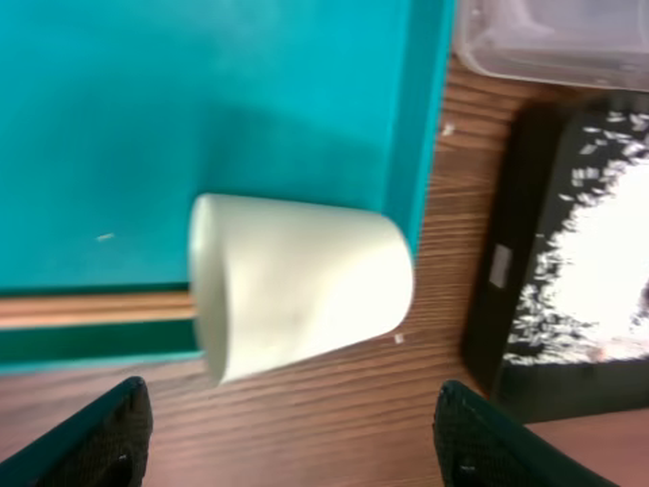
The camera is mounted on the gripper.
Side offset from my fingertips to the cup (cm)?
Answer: Should be 0.4 cm right.
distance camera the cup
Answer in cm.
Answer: Estimated at 16.5 cm.
